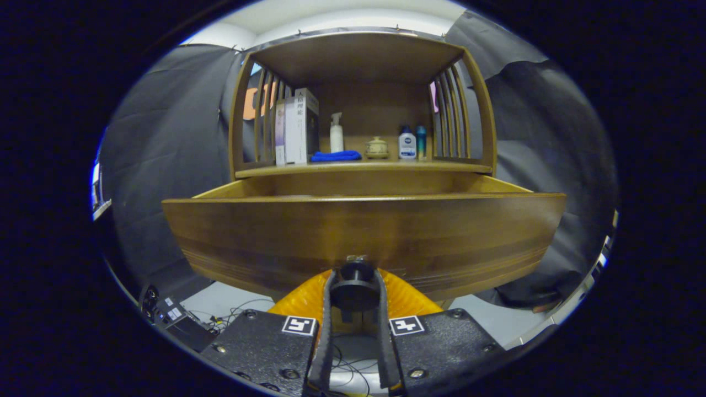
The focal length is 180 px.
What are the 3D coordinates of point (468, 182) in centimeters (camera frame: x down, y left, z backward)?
(-5.3, -22.2, -31.3)

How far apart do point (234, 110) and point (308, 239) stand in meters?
0.365

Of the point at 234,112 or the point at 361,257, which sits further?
the point at 234,112

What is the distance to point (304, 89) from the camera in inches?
15.89

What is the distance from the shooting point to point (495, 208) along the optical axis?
0.453 feet

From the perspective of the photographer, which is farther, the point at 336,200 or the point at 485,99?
the point at 485,99

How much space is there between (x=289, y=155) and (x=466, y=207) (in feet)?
1.567

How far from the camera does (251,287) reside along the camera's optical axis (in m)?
0.157

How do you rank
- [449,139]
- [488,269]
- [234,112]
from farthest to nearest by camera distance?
[449,139] → [234,112] → [488,269]

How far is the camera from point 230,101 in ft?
2.594

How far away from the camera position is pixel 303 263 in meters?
0.148

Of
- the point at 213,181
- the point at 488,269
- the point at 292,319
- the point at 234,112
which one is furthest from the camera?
the point at 213,181

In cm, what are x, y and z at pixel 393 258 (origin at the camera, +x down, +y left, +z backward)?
(5.2, -3.1, -14.7)

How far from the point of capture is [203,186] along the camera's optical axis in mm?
821

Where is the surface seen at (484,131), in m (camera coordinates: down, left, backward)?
(-0.177, -0.263, -0.274)

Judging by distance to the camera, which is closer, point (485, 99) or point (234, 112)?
point (485, 99)

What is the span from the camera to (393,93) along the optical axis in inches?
21.23

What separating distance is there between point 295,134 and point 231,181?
0.782 ft

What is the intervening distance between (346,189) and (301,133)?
25.2 cm

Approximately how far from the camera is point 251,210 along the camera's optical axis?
137 mm

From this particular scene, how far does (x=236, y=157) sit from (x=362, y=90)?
1.704 ft

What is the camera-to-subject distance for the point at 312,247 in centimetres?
14.4

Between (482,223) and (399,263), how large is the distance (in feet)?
0.300
